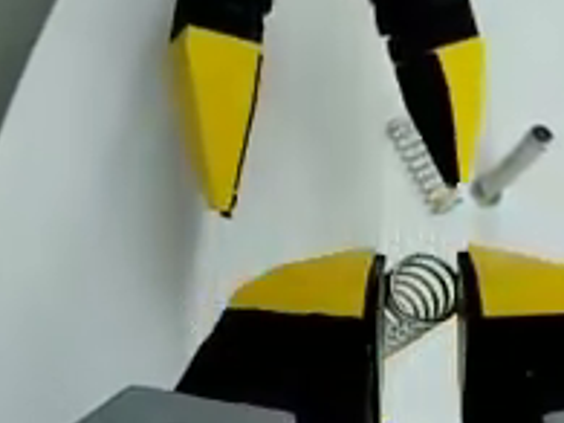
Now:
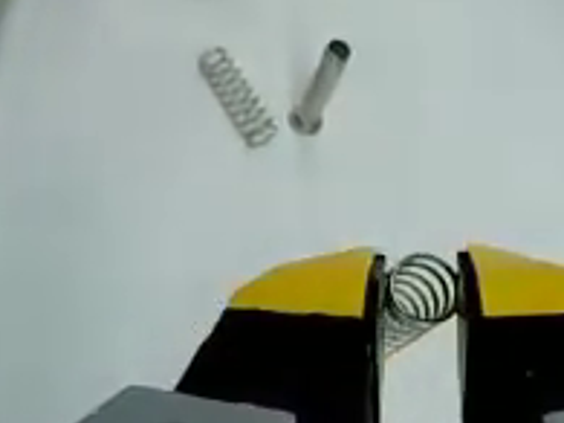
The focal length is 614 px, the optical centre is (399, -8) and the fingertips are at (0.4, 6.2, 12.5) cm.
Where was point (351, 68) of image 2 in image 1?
[548, 151]
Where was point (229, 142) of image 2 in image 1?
[411, 207]
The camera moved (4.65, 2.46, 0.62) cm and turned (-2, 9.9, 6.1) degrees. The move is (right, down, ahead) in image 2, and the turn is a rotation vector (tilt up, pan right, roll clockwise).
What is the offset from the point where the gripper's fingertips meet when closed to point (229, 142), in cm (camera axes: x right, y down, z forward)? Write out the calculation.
Match in image 1: (411, 207)
Lens distortion: too large to triangulate
Estimated depth ~ 27.0 cm
Right of the camera ~ -7.8 cm
Down from the camera ~ 6.9 cm
Offset = (right, down, depth) - fingertips = (-7.8, 6.9, 27.0) - (0.4, 6.2, 12.5) = (-8.2, 0.7, 14.5) cm
Between the fingers? no
